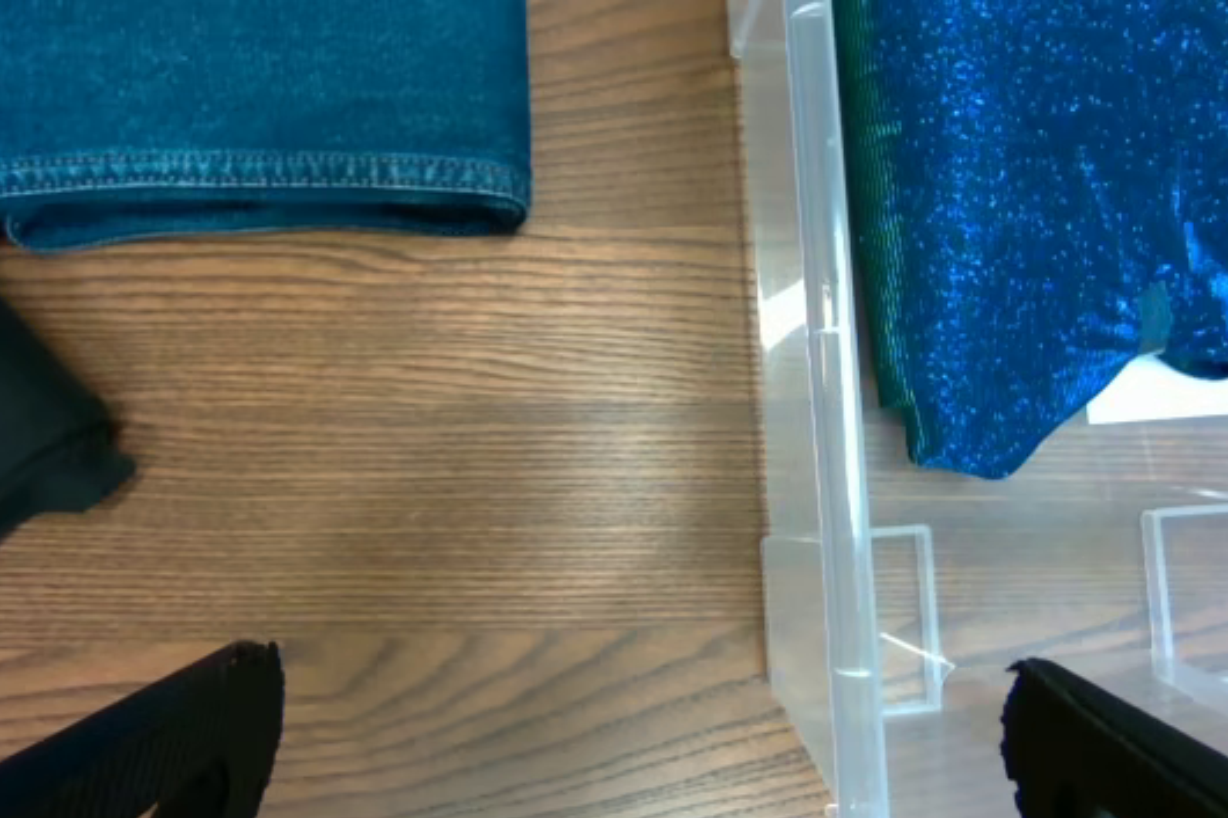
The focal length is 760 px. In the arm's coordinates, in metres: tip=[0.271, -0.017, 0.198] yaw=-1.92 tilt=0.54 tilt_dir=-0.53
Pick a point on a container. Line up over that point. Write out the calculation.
Container: at (1159, 564)
Spot straight below the gripper: (581, 544)
Offset right in the image ≈ 0.251 m
Offset up in the image ≈ -0.010 m
Image right, in the arm's axes = (cos(yaw), sin(yaw)) = (cos(-1.92), sin(-1.92)) = (-0.342, -0.940)
Image up, in the arm's axes = (-sin(yaw), cos(yaw)) = (0.940, -0.342)
Move = offset right * image right + offset up * image up = 0.251 * (-0.342, -0.940) + (-0.010) * (0.940, -0.342) = (-0.095, -0.233) m
Goal = tip + move = (0.271, -0.017) + (-0.095, -0.233) = (0.176, -0.250) m
Distance to move = sqrt((-0.095)^2 + (-0.233)^2) = 0.252 m
Lined up to begin with (within 0.02 m)? 0.252 >= 0.02, so no
